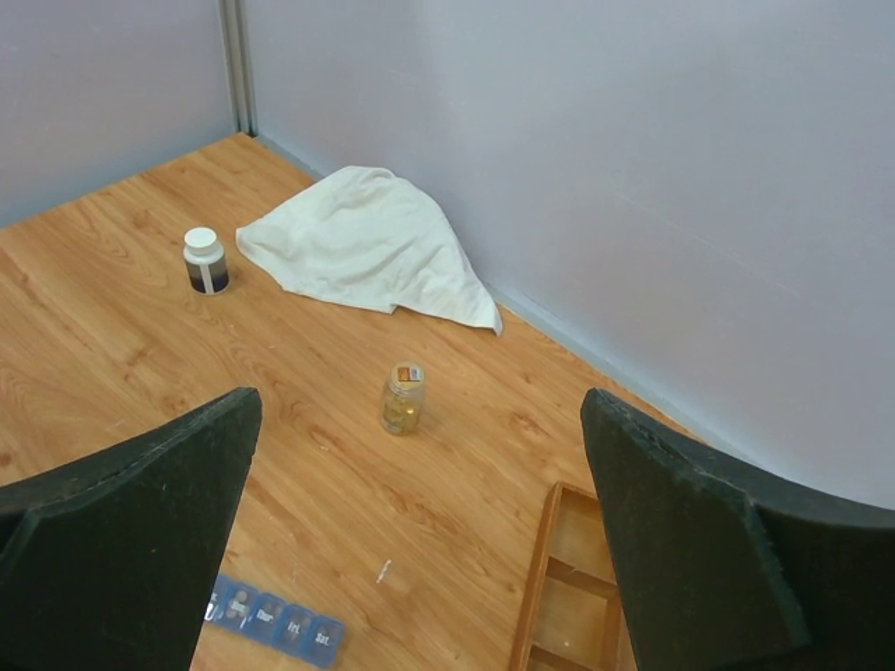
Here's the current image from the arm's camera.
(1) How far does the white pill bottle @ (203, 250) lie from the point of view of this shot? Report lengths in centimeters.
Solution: Looks like 70.2 centimeters.
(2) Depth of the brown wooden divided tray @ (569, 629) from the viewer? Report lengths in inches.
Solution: Maybe 21.7 inches.
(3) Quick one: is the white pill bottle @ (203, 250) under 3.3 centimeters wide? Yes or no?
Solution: no
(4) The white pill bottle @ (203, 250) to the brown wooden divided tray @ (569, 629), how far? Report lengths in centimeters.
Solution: 62.0 centimeters
